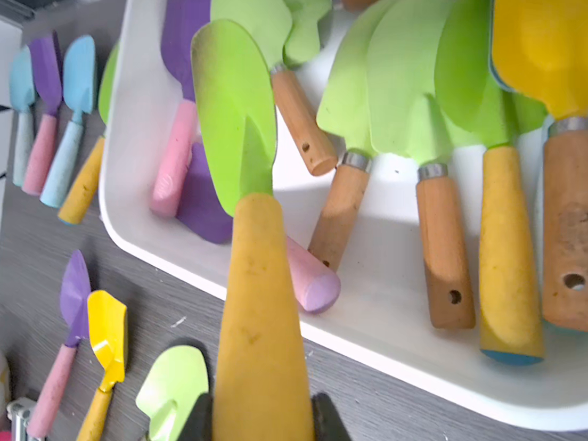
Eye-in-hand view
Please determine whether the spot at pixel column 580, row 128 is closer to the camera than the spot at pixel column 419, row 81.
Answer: Yes.
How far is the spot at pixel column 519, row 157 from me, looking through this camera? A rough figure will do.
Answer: Depth: 199 mm.
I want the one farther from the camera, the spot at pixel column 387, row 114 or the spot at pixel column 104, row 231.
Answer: The spot at pixel column 104, row 231 is deeper.
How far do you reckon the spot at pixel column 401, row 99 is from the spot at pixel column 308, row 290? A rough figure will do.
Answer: approx 123 mm
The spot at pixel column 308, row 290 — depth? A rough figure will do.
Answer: Roughly 203 mm from the viewpoint.
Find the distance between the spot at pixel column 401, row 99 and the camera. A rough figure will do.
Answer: 224 mm, roughly.
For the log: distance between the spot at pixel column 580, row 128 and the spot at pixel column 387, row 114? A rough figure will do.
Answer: Around 94 mm, point to point.
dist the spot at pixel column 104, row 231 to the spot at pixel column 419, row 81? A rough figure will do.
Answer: Best guess: 371 mm.
